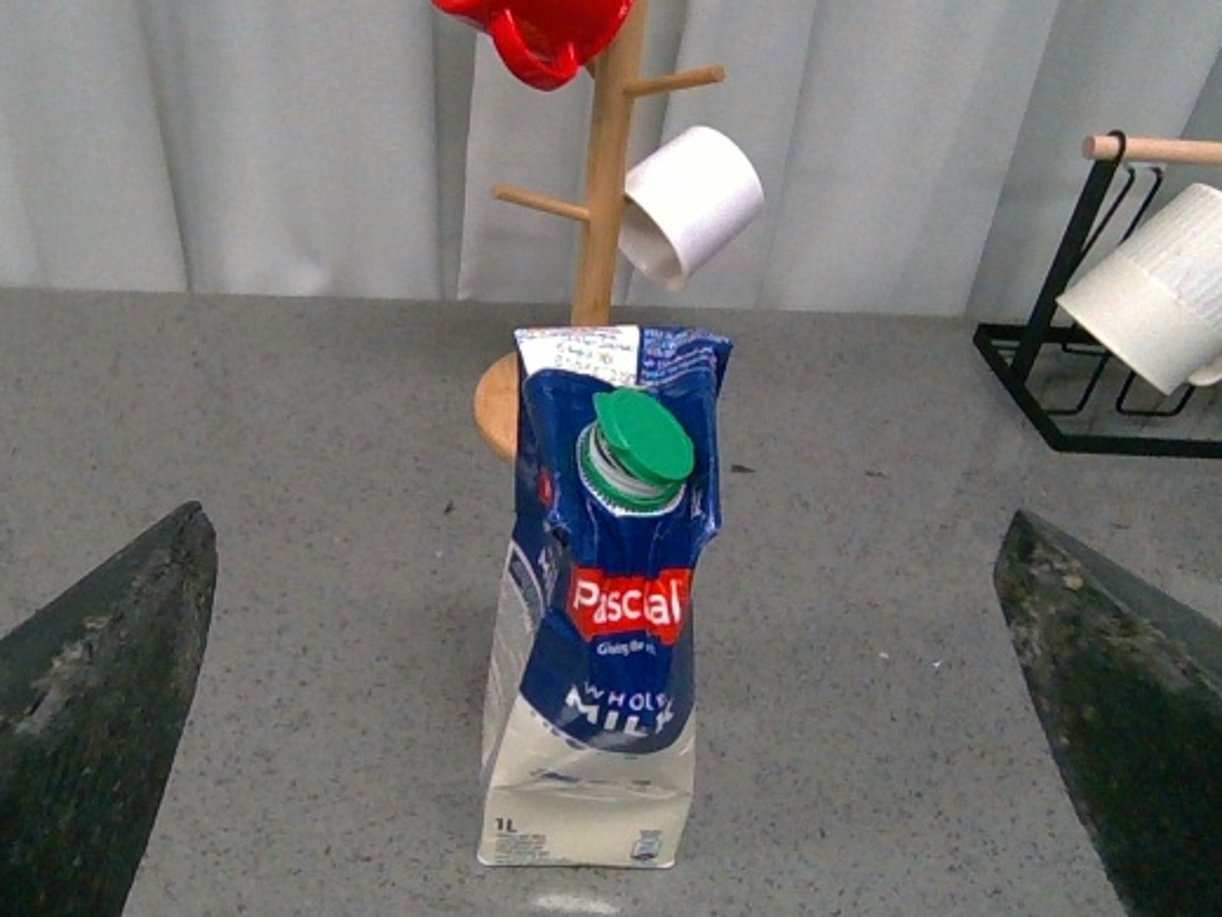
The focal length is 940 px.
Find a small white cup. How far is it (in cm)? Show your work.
Location: (692, 193)
Edges: (628, 256), (740, 148)
Size in the image = √((740 - 628)² + (256 - 148)²) = 156 px
Real size ≈ 8.7 cm
Depth = focal length × real size / size in the image = 940 × 8.7 / 156 = 52.4 cm
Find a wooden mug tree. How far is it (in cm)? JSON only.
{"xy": [619, 64], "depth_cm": 45.6}
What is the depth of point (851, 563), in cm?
49.6
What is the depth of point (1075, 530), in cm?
53.0
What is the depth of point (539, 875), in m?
0.350
